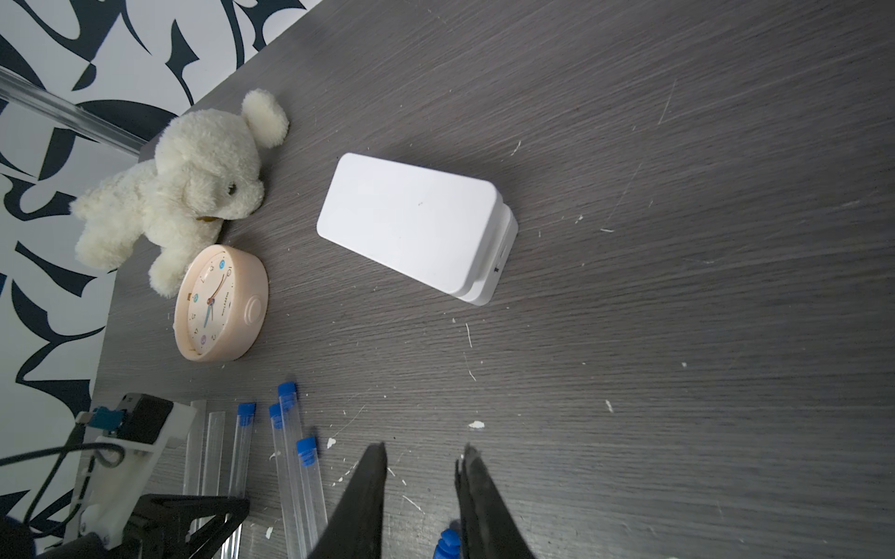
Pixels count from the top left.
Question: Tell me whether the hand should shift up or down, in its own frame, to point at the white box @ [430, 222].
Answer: You'd move up.

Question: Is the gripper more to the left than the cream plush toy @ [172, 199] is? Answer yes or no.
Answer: No.

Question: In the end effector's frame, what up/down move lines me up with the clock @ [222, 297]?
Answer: The gripper should go 8.0 cm down.

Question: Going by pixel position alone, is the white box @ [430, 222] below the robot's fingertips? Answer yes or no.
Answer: No.

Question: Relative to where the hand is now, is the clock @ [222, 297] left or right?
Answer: That's left.

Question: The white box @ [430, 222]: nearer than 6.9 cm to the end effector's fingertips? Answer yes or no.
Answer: No.

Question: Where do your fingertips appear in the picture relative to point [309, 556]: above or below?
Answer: In the picture, the fingertips are above point [309, 556].

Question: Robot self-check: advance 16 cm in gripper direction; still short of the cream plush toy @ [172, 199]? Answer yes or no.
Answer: Yes.

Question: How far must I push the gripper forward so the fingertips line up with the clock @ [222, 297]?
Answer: 23.5 cm forward.

